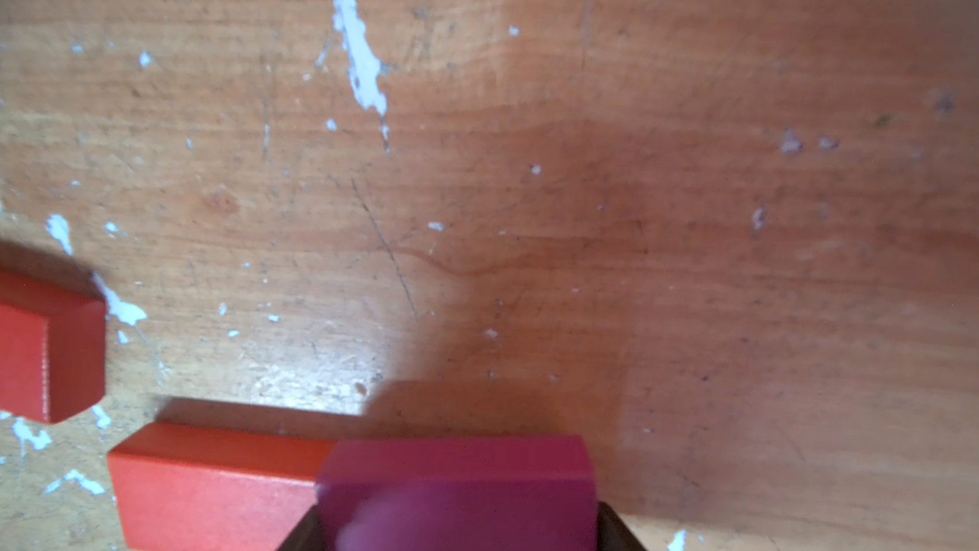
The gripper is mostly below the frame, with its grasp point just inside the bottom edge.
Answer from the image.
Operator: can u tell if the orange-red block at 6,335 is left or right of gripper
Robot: Left
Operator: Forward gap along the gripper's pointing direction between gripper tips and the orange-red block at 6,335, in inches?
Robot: 0.7 in
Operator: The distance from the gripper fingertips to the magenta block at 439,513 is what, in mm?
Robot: 14 mm
